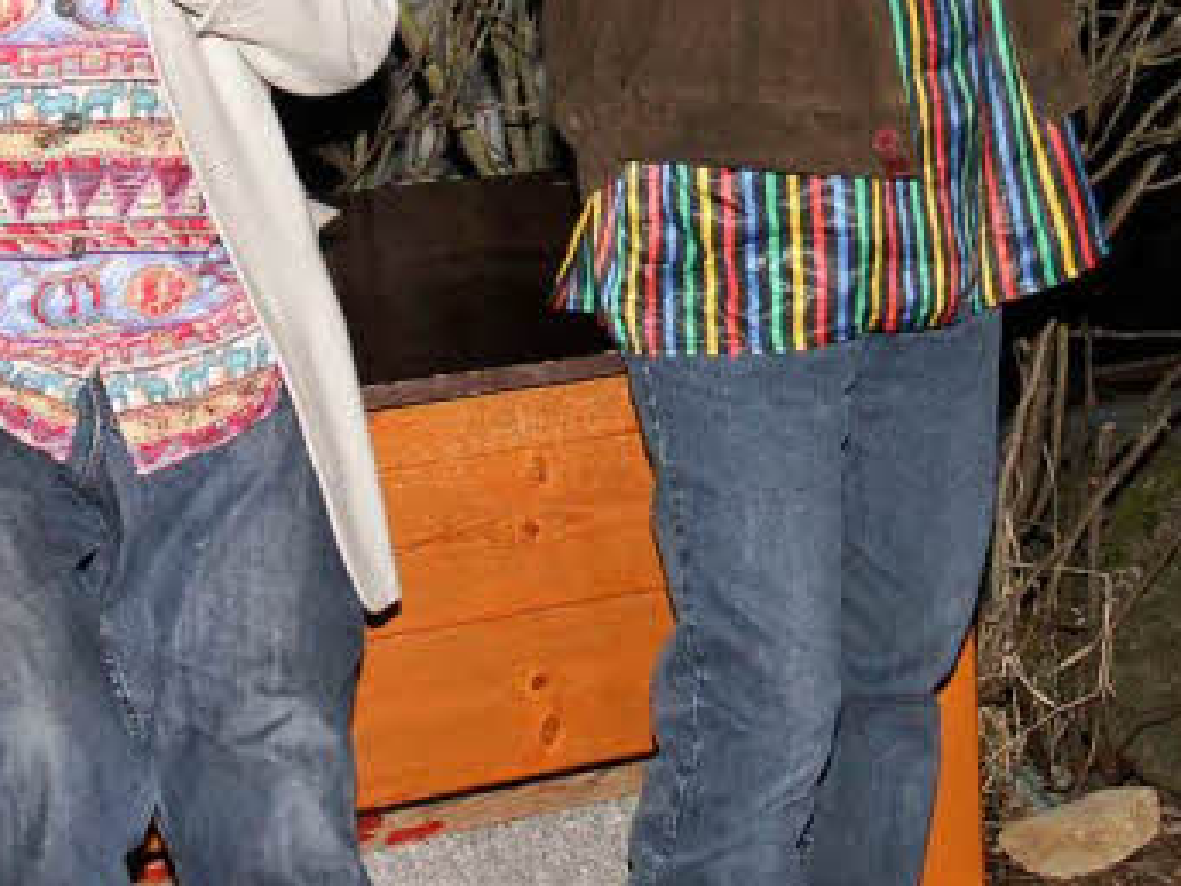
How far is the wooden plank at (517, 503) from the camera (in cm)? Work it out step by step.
Opposite edges: (386, 495), (653, 495)
True span: about 30.7 cm
Span in the image = 653 - 386 = 267 px
Focal length: about 3580 px
Distance from the camera = focal length * true span / span in the image = 3580 * 30.7 / 267 = 411.6 cm
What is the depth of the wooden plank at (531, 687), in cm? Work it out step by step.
Opposite edges: (357, 717), (654, 683)
True span: about 34.6 cm
Span in the image = sqrt((654 - 357)^2 + (717 - 683)^2) = 299 px
Distance from the camera = focal length * true span / span in the image = 3580 * 34.6 / 299 = 414.3 cm
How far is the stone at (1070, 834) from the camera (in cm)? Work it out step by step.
Opposite edges: (1000, 855), (1162, 800)
True span: about 25.3 cm
Span in the image = sqrt((1162 - 1000)^2 + (855 - 800)^2) = 171 px
Distance from the camera = focal length * true span / span in the image = 3580 * 25.3 / 171 = 529.7 cm
